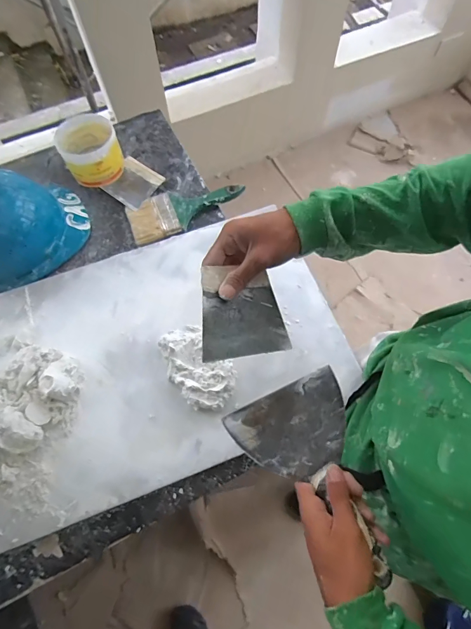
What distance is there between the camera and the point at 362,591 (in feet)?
1.043

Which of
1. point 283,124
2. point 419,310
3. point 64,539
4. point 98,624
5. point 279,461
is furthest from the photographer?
point 283,124

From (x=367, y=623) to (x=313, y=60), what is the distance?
71.96 inches

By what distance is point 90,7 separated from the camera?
1060mm

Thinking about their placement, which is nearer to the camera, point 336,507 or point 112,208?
point 336,507

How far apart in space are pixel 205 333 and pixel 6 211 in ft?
1.553

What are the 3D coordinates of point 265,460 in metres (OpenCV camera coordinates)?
(0.033, 0.158, 0.394)

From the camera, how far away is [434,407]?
1.063 ft

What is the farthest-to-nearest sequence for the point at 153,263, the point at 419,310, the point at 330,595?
the point at 419,310 > the point at 153,263 > the point at 330,595

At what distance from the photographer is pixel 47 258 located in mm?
669

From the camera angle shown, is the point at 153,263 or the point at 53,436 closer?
the point at 53,436

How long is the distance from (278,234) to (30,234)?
48.6 centimetres

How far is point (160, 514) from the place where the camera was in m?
0.537

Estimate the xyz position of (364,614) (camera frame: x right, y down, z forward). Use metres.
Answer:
(0.109, 0.254, 0.309)

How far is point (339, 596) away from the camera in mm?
320

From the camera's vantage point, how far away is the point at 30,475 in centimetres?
54.3

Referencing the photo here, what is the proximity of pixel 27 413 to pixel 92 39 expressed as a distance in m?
1.200

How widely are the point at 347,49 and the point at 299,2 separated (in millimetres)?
282

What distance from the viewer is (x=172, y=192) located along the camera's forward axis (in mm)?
746

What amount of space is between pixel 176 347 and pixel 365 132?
5.735ft

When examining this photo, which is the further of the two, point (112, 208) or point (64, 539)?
point (112, 208)

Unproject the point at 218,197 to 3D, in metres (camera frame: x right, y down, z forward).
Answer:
(-0.035, -0.235, 0.729)

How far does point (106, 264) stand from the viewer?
0.683 m
